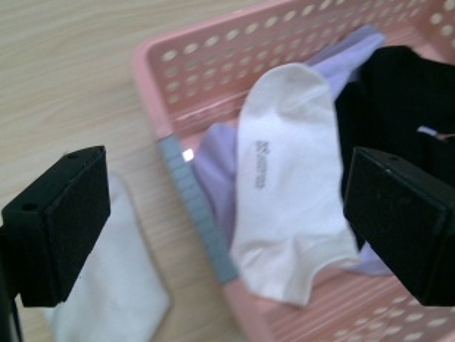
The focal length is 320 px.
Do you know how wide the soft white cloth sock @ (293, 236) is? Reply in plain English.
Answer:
That'd be about 8cm.
